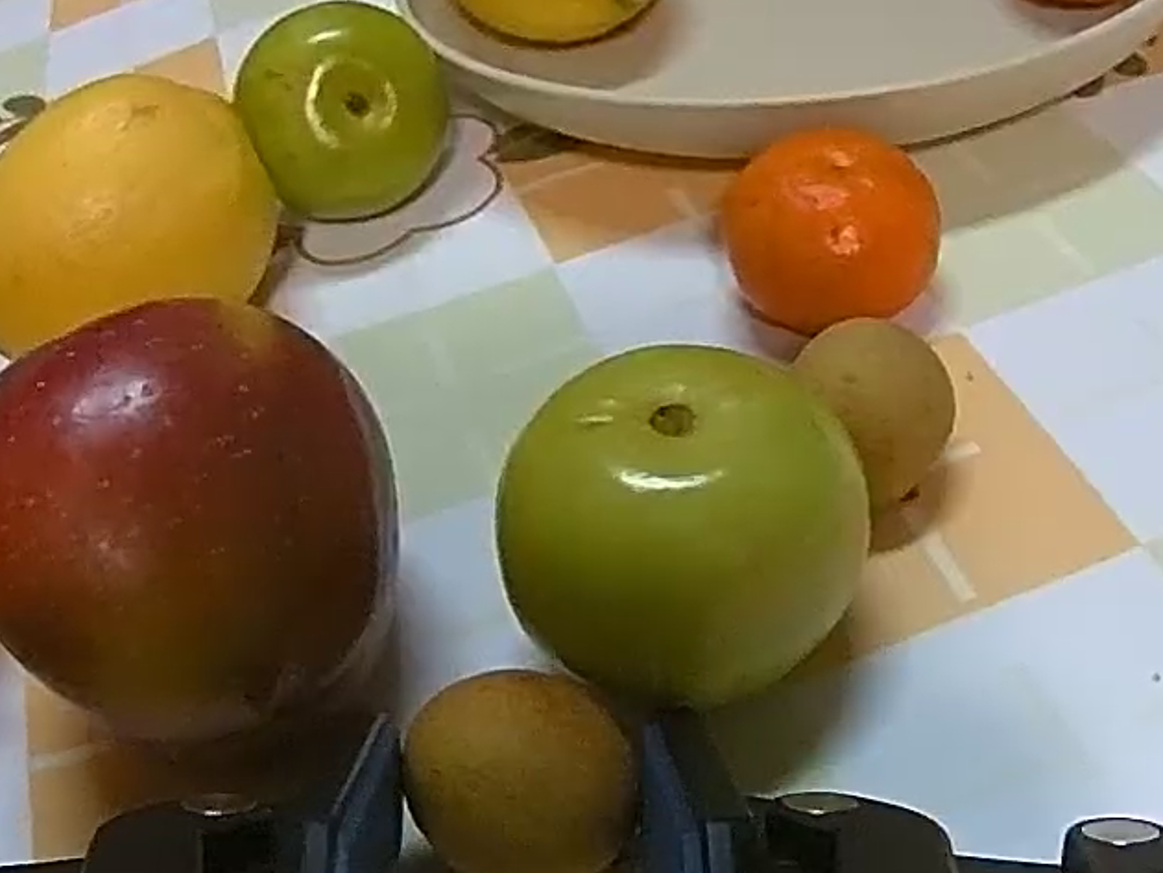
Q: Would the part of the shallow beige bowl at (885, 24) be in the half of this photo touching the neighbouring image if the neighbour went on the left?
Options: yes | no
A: no
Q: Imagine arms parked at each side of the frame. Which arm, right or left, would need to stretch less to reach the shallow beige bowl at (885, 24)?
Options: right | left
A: right
